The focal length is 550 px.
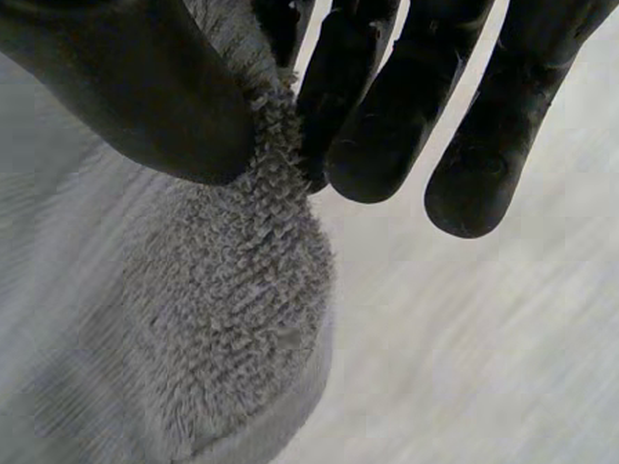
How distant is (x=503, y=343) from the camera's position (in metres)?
0.55

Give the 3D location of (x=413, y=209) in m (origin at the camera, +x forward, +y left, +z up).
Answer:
(0.572, -0.108, 0.024)

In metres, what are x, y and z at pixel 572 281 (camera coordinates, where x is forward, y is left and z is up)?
(0.559, -0.268, -0.050)

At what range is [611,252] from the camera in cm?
56.3

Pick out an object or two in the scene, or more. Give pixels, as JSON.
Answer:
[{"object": "towel", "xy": [203, 321]}]

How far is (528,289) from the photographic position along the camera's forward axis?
0.56 m

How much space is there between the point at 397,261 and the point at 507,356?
0.14 meters

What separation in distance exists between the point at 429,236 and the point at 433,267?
0.104 feet

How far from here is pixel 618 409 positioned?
540mm

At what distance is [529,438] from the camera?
536 mm

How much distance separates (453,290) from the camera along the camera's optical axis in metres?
0.56

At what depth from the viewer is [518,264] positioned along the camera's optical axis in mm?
561

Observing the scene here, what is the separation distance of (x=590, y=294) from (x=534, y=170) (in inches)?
5.48

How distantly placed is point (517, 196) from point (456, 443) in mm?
258

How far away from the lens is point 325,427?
1.763ft
